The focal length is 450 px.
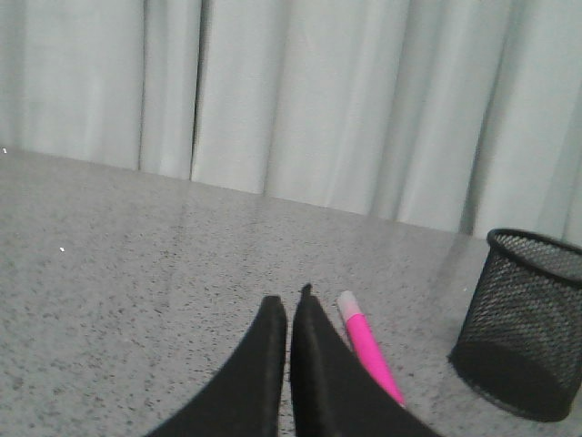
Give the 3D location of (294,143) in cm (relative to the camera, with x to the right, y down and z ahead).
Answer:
(0.4, -8.2, 64.8)

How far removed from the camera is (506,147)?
0.628 metres

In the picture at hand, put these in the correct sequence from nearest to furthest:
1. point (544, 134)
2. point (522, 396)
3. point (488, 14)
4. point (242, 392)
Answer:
point (242, 392), point (522, 396), point (488, 14), point (544, 134)

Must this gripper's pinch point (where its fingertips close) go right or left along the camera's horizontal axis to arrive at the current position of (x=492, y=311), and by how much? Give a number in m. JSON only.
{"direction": "right", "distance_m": 0.134}

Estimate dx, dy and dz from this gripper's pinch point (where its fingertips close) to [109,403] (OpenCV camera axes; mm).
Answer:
(-92, 70, 113)

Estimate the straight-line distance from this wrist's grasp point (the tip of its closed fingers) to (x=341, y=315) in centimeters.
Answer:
25.2

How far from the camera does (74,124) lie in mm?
612

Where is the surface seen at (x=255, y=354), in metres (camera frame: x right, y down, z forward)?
(-0.007, 0.028, 0.083)

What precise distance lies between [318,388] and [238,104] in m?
0.555

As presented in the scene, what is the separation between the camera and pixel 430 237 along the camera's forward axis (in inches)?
24.15

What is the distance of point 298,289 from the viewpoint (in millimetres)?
387

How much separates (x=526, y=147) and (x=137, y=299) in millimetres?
543

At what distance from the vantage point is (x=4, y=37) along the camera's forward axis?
583 millimetres

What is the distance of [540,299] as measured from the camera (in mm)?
274

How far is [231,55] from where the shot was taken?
1.900ft

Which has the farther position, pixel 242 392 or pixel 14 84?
pixel 14 84

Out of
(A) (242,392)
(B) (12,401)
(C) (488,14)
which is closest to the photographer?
(A) (242,392)

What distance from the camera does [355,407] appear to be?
0.068m

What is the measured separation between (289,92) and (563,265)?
41.2 cm

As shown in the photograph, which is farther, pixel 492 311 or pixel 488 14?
pixel 488 14

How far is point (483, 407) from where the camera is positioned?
28.9 centimetres

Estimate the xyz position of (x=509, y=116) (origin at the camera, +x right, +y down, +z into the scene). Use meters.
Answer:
(0.299, -0.115, 0.620)

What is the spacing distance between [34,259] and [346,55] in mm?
433

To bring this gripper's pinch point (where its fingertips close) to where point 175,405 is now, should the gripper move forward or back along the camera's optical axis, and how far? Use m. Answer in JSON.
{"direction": "forward", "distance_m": 0.120}

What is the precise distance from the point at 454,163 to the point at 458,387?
389mm

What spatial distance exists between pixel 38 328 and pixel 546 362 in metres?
0.313

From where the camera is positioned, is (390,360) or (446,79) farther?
(446,79)
